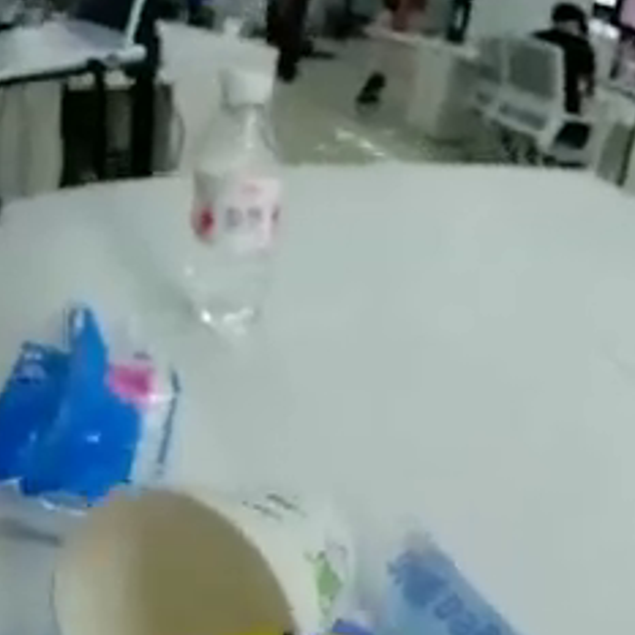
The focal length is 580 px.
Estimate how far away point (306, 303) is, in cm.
44.6
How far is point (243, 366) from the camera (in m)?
0.38
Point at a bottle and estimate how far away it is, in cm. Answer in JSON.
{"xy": [238, 189], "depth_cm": 34.3}
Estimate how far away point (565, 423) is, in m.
0.37
